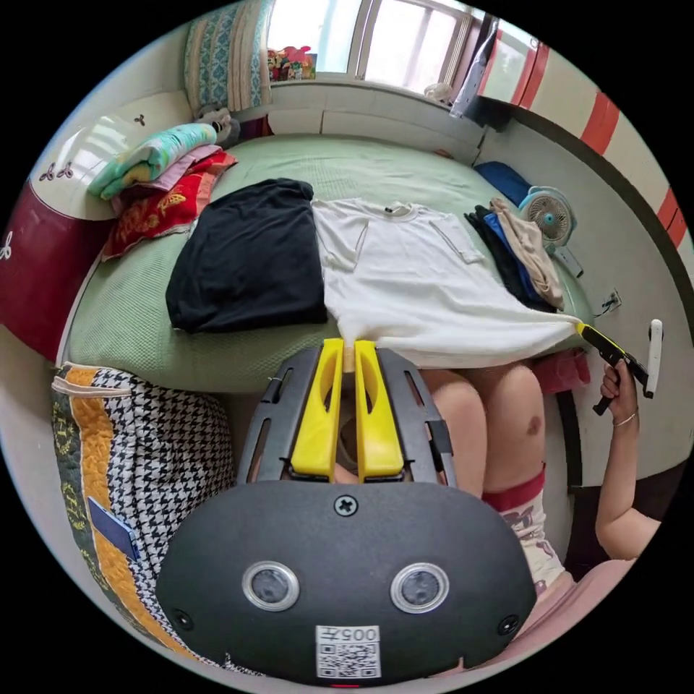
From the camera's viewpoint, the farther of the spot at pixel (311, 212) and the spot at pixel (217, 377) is the spot at pixel (311, 212).
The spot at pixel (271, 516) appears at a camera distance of 4.3 cm.
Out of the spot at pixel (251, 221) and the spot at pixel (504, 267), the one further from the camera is the spot at pixel (504, 267).
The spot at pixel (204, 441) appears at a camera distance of 45.0 cm.
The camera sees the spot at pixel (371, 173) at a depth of 64.5 cm.
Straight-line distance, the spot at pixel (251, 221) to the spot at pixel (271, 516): 50.5 cm.
